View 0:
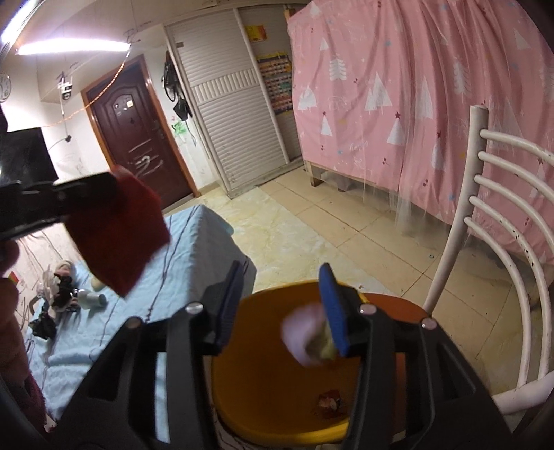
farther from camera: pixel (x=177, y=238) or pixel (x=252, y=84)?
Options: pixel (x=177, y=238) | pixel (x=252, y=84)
pixel (x=252, y=84)
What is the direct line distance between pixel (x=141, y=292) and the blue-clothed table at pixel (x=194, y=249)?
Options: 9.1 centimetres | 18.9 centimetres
9.1 centimetres
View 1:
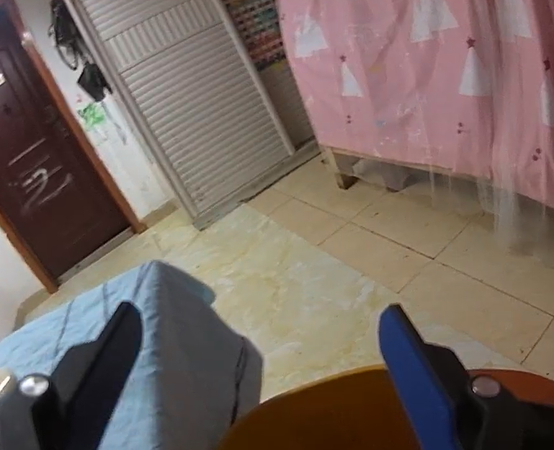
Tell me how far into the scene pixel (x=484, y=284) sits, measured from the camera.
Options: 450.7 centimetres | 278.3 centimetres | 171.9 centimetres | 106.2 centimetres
106.2 centimetres
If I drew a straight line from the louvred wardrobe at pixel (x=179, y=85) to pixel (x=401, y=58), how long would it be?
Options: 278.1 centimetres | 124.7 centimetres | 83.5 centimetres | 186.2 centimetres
124.7 centimetres
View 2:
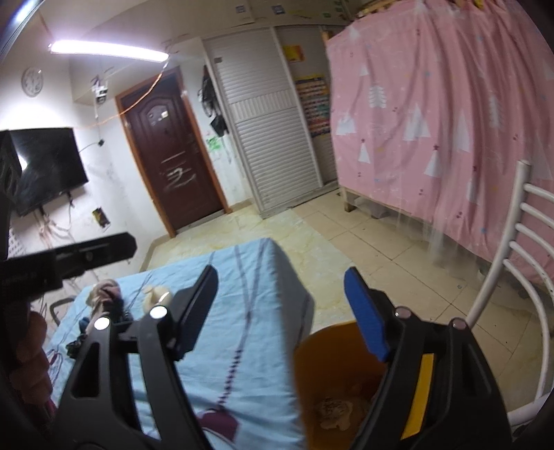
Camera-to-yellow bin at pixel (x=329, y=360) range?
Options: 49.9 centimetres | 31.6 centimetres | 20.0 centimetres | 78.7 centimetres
31.6 centimetres
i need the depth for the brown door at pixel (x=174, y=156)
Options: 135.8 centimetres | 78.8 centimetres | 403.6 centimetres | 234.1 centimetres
234.1 centimetres
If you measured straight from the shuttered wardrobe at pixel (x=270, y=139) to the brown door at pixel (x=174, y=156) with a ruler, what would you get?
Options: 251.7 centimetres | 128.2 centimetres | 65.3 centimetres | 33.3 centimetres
128.2 centimetres
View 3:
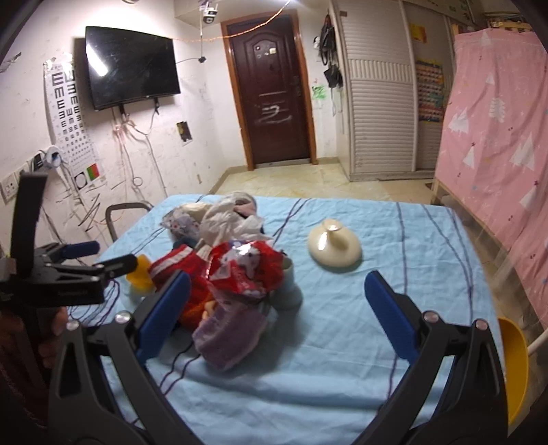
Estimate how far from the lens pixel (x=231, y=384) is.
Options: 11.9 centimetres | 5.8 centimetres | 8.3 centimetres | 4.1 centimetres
11.9 centimetres
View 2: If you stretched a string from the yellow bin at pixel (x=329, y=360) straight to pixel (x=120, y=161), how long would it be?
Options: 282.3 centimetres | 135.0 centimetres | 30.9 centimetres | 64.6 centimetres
282.3 centimetres
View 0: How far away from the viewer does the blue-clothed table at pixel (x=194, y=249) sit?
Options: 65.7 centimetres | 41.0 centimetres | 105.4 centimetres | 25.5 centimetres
25.5 centimetres
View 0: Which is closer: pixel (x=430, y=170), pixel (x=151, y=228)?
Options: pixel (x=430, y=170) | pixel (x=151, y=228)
pixel (x=151, y=228)
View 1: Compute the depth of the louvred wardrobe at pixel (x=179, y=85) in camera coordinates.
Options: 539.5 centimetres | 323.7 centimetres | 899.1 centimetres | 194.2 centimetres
194.2 centimetres
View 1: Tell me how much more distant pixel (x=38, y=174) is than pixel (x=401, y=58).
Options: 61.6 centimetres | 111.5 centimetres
111.5 centimetres
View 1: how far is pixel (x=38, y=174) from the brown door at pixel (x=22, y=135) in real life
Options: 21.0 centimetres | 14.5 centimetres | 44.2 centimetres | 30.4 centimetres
30.4 centimetres
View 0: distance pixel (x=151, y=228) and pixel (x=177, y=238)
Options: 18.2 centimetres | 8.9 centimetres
18.2 centimetres
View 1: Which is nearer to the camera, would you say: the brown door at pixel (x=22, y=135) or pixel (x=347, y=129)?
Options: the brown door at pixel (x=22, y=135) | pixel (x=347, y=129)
pixel (x=347, y=129)
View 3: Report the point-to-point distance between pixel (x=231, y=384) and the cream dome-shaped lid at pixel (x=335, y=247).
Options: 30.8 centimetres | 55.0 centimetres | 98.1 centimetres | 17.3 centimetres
17.3 centimetres
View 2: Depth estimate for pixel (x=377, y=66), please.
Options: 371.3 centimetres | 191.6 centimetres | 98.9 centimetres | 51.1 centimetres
98.9 centimetres
